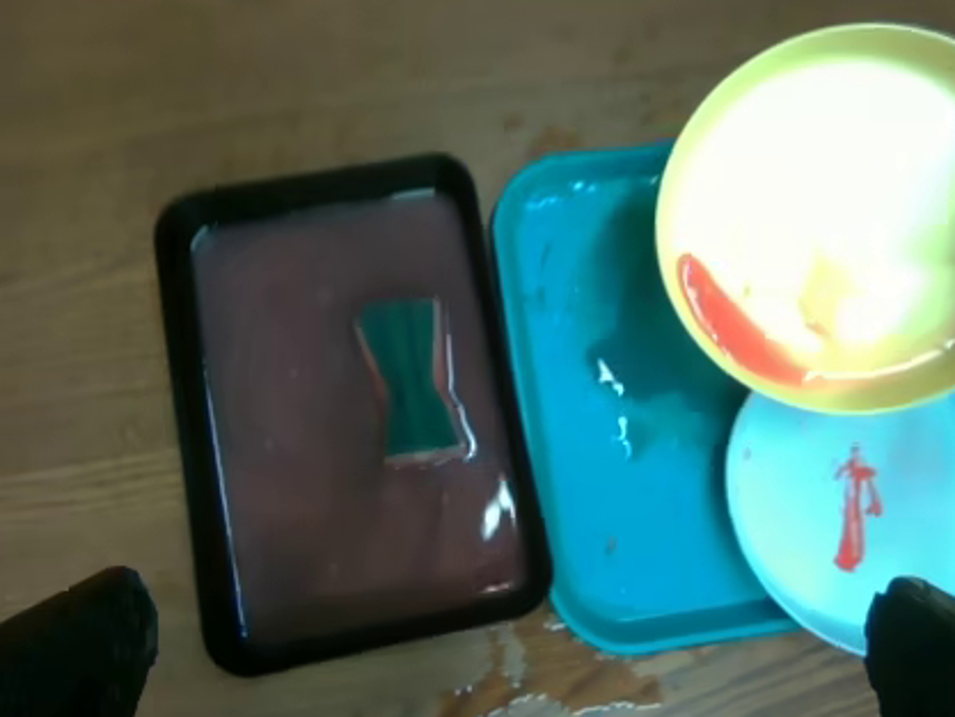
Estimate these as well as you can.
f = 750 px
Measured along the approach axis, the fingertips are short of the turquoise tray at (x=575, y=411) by 32.1 centimeters.
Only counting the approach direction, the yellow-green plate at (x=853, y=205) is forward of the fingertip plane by 29.0 centimeters.
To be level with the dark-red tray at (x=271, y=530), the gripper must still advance 26.6 centimeters.
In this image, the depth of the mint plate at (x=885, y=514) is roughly 44.5 centimeters.
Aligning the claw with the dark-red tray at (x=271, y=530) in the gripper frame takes 13.8 centimeters left and 21.1 centimeters down.
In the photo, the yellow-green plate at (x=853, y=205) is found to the right of the gripper.
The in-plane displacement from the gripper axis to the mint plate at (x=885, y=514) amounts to 22.5 centimeters right and 21.5 centimeters down.
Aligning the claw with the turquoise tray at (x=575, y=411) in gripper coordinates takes 4.0 centimeters right and 16.3 centimeters down.
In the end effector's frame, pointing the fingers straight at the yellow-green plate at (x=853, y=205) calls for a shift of 16.9 centimeters right and 2.6 centimeters down.
